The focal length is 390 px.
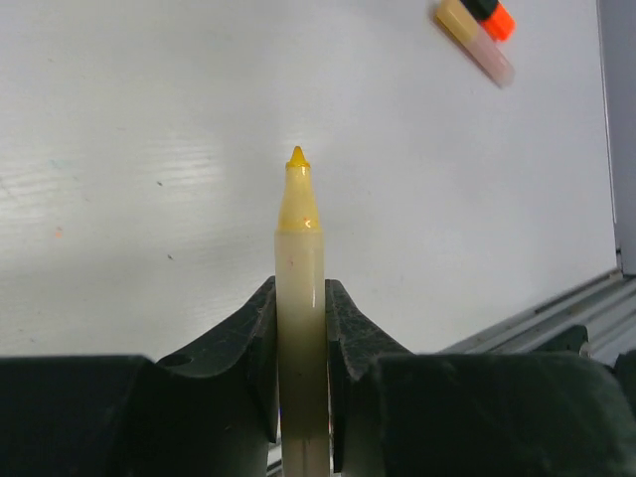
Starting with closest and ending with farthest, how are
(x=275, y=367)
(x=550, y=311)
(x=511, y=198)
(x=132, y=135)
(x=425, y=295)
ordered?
(x=275, y=367)
(x=132, y=135)
(x=425, y=295)
(x=511, y=198)
(x=550, y=311)

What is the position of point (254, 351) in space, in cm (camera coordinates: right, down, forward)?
(-1.4, 2.2, 8.1)

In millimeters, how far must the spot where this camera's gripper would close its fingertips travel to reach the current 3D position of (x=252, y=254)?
122

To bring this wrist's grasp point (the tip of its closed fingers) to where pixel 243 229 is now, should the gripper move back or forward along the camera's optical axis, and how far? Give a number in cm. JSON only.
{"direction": "forward", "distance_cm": 11.1}

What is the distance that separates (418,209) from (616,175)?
1.512 ft

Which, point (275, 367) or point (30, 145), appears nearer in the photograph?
point (275, 367)

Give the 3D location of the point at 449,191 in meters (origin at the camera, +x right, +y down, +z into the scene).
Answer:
(0.122, -0.050, 0.366)

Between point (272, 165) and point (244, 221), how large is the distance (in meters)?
0.04

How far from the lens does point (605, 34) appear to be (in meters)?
0.57

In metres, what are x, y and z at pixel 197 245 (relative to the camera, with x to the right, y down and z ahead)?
(-0.078, 0.001, 0.245)

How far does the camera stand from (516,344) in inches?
16.62

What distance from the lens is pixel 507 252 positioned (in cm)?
41.5

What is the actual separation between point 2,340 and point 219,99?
180 mm

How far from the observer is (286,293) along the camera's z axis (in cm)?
10.8

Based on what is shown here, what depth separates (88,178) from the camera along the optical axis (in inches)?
8.38

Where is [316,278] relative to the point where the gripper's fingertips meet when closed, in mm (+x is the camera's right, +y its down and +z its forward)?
(5, -7, -40)

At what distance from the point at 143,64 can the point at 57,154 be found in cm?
7.2

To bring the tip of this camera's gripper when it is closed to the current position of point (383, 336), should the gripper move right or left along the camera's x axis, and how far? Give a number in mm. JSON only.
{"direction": "right", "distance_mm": 20}

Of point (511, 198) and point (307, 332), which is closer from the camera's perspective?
point (307, 332)

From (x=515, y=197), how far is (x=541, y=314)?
0.14m

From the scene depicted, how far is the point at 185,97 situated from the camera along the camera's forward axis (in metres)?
0.24

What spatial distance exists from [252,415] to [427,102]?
34.9 centimetres

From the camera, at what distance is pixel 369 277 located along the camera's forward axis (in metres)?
0.32

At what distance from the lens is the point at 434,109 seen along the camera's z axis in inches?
13.97

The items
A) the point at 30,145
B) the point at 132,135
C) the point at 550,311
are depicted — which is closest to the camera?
the point at 30,145

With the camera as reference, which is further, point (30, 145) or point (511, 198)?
point (511, 198)

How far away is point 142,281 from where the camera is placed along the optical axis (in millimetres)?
228
